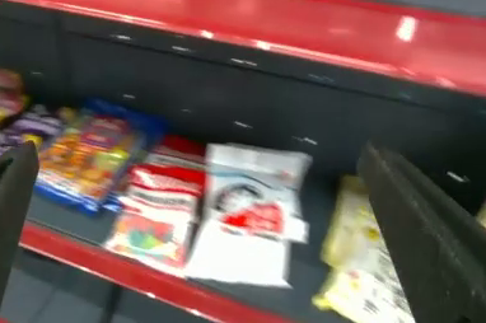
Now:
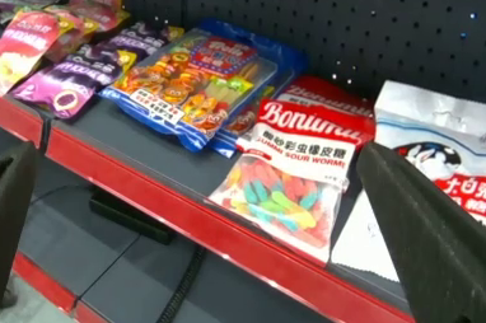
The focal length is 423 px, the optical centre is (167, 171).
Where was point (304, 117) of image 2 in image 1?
[161, 177]
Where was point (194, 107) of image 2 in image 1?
[87, 180]
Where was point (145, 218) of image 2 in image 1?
hidden
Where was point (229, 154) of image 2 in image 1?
[117, 209]
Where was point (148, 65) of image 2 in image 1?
[49, 148]
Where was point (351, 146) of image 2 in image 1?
[192, 196]
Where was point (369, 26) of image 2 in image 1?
[202, 100]
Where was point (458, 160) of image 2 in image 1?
[257, 195]
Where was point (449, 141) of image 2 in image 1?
[254, 182]
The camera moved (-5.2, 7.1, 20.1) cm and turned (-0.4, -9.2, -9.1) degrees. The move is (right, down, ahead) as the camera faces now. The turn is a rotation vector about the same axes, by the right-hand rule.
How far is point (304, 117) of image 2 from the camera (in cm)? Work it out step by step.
In image 1: (161, 177)
Lens distortion: small
Corrected for the turn = (161, 177) rotated by (0.4, 9.2, 9.1) degrees = (228, 178)
Shift in x = 228 − 304 = -76 px
Pixels from centre = 228 − 167 = 61 px
Depth = (focal length × move right − pixels from centre × move ahead) / shift = (423 × (-5.2) − 61 × 20.1) / (-76) = (-2199.6 − 1226.1) / (-76) = -3425.7 / (-76) = 45.1 cm
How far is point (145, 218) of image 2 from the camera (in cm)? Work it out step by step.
In image 1: hidden, so can't triangulate
Estimated depth ≈ 91.2 cm
